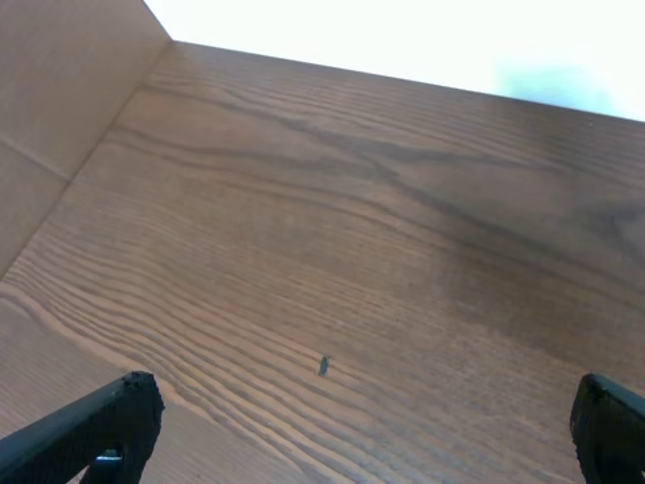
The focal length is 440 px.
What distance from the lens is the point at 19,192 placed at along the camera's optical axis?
46.5 cm

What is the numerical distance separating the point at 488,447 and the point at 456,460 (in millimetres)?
23

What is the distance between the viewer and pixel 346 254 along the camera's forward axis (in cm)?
36.9

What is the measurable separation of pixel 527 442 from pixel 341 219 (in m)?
0.221

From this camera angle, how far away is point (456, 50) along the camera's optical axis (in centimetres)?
36.8

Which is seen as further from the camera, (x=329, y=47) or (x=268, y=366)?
(x=329, y=47)

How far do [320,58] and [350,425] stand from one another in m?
0.361

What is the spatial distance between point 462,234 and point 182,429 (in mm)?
270

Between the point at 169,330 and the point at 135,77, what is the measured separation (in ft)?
1.049

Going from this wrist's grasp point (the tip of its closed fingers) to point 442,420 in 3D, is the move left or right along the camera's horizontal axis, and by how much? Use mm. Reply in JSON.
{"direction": "right", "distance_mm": 76}

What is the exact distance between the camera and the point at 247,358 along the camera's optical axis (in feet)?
1.171

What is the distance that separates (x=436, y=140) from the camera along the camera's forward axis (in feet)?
1.274

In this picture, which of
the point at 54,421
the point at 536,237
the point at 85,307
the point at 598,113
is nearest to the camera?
the point at 54,421

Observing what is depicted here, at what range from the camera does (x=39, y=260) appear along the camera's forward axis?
47.0cm

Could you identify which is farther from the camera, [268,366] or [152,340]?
[152,340]

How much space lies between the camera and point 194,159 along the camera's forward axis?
46.6 centimetres

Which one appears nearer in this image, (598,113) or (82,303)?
(598,113)

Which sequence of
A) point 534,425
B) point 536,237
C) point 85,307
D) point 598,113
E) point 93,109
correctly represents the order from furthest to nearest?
point 93,109 > point 85,307 > point 598,113 > point 536,237 > point 534,425

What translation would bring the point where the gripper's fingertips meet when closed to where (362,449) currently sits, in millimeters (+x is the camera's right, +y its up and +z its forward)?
(21, -111, 208)

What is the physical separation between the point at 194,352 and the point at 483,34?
1.158 feet

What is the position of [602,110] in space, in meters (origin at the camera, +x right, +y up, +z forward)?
(0.238, 0.111, 0.349)

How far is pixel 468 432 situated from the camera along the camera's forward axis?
0.287m

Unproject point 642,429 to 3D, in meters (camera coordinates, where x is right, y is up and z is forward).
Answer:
(0.051, -0.030, 0.065)

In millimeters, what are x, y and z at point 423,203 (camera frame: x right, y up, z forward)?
(87, 33, 367)

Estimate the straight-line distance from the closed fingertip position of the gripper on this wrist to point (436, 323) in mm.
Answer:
243

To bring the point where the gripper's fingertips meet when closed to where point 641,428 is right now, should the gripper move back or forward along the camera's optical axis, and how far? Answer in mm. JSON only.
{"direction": "back", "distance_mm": 30}

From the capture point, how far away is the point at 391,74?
433 mm
